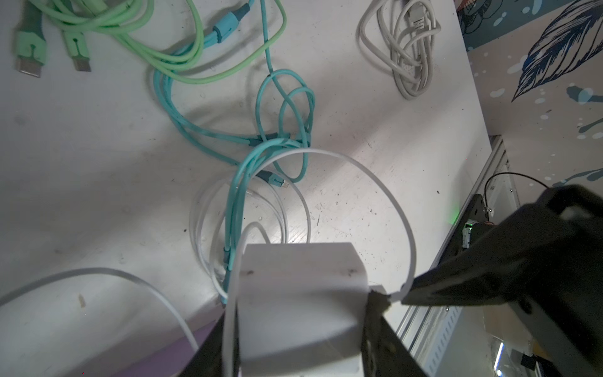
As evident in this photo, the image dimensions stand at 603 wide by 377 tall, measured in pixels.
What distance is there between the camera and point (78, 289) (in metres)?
0.13

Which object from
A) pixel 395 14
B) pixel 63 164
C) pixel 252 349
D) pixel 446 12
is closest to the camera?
pixel 252 349

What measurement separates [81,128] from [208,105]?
8.1 centimetres

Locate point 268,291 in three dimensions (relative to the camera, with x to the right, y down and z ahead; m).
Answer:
(-0.012, 0.037, 0.077)

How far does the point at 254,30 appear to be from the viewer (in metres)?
0.20

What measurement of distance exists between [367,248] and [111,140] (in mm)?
273

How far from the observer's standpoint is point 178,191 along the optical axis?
0.535 feet

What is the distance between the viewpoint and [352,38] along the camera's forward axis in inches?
10.59

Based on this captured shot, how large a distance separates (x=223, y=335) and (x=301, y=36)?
0.826 feet

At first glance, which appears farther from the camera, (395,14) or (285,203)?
(395,14)

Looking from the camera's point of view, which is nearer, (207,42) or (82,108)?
(82,108)

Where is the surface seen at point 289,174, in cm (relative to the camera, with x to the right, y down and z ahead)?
(-1.1, -0.9, 21.5)

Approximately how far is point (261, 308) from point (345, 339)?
0.04m

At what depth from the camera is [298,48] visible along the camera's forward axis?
8.84 inches

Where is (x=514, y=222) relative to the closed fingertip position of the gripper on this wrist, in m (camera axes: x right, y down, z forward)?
(0.108, -0.033, 0.012)

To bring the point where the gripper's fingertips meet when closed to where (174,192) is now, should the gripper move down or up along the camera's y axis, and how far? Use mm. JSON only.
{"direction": "up", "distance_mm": 45}

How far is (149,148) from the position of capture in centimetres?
15.4

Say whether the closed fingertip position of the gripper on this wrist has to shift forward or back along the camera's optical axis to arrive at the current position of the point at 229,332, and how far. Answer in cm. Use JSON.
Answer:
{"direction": "back", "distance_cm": 2.2}

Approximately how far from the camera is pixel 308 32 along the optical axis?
23.2 centimetres

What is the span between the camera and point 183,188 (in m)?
0.17

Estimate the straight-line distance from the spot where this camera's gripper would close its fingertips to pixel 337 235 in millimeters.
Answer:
160

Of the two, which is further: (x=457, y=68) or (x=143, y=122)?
(x=457, y=68)

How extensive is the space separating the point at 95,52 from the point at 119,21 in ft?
0.09

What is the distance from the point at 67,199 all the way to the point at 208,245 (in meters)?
0.09

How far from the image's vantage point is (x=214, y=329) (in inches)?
2.88

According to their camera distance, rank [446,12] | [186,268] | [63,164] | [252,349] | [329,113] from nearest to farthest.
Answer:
1. [252,349]
2. [63,164]
3. [186,268]
4. [329,113]
5. [446,12]

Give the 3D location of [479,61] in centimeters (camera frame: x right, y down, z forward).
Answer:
(42.4, -27.0, 49.8)
